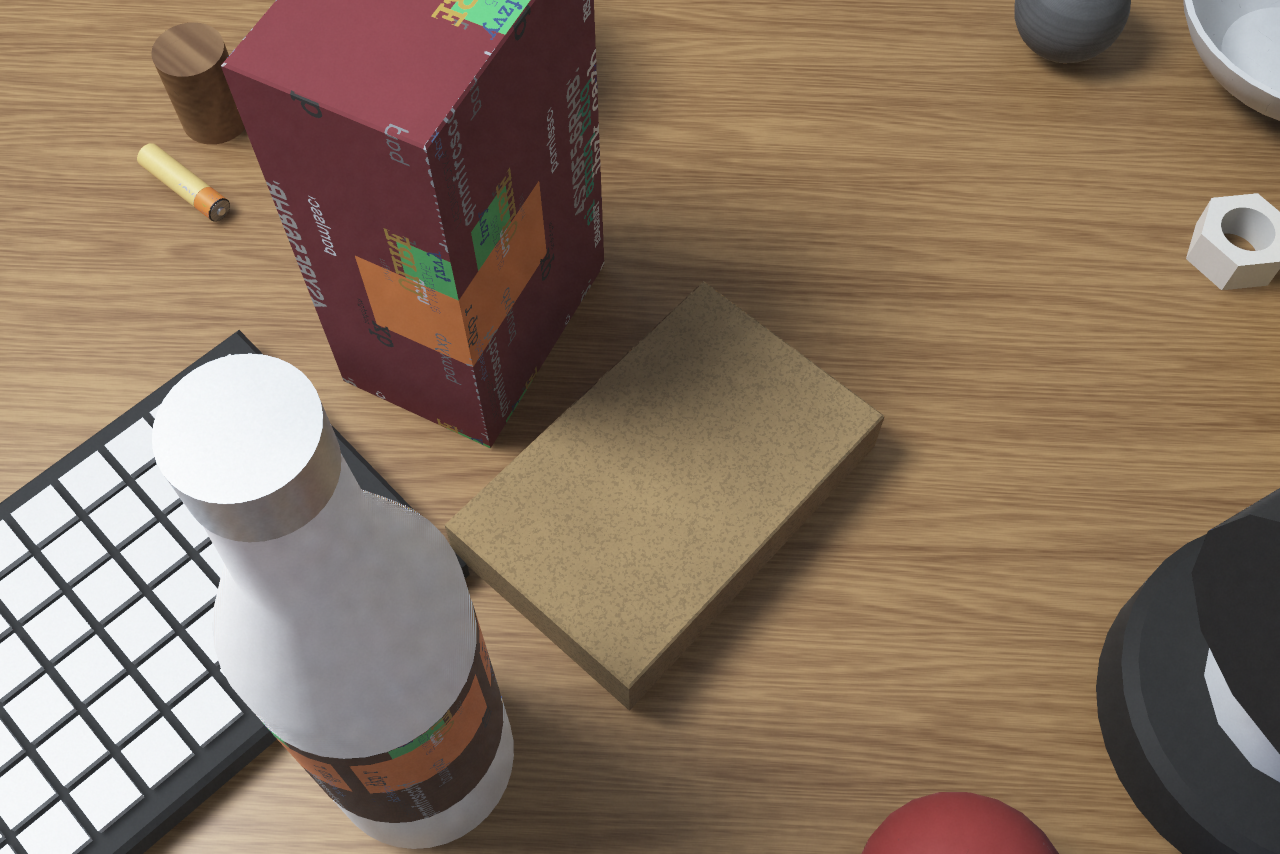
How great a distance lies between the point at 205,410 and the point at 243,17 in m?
0.406

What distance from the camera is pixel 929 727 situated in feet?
1.476

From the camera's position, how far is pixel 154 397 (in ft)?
1.613

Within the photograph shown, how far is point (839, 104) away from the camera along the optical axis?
1.880 ft

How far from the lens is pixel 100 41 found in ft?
1.933

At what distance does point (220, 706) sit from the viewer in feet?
1.429

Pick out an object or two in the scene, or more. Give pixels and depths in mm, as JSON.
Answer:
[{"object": "cylinder", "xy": [198, 82], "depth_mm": 531}, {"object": "bottle", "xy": [336, 608], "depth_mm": 283}]

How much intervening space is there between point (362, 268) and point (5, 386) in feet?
0.585

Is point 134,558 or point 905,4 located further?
point 905,4

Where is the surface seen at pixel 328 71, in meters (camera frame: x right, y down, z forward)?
(-0.082, -0.094, 0.358)

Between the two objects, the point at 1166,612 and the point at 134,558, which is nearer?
the point at 1166,612

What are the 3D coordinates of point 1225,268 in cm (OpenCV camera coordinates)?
(22.4, -6.1, 52.1)

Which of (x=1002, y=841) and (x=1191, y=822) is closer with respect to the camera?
(x=1002, y=841)

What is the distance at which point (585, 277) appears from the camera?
1.700 ft

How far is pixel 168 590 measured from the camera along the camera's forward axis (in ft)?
1.490

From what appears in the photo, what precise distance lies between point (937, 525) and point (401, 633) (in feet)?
0.796

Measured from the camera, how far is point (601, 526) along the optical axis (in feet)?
1.493

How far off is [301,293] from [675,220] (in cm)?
15.0
